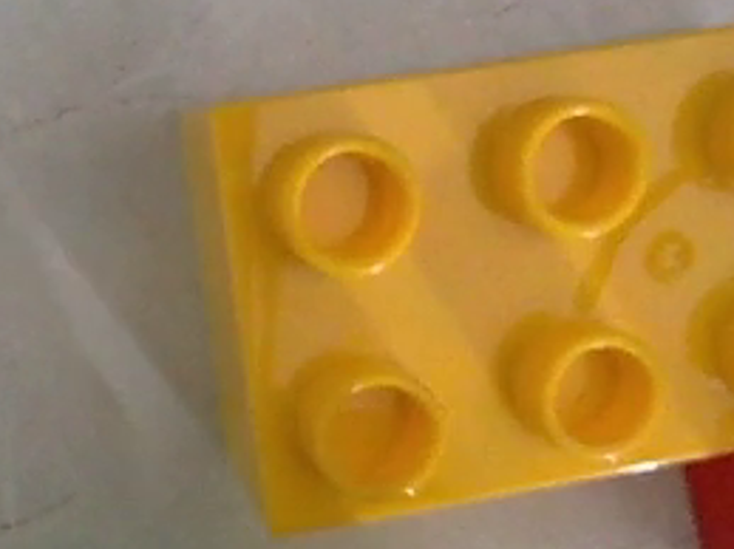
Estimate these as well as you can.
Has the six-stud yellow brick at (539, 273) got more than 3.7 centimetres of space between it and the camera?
Yes.
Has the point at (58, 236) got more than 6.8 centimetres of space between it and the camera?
Yes.
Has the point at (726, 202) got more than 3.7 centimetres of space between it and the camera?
Yes.
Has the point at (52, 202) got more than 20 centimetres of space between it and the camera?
No.
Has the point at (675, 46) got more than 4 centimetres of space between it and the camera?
Yes.
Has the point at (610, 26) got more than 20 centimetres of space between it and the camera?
No.
